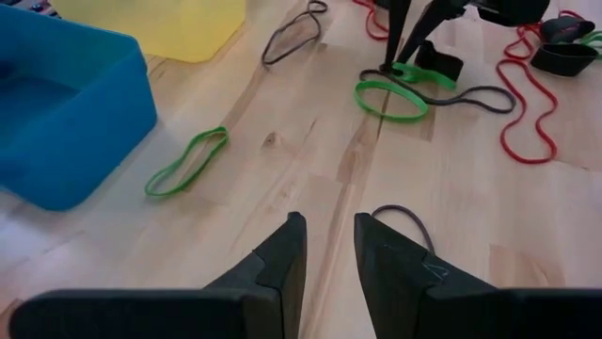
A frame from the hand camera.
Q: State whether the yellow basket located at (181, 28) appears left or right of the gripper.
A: left
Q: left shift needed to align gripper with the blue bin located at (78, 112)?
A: yes
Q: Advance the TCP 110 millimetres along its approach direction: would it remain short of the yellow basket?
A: yes
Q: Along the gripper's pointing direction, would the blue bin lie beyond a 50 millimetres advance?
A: yes
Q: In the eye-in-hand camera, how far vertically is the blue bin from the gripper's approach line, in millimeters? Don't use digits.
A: up twenty-seven millimetres
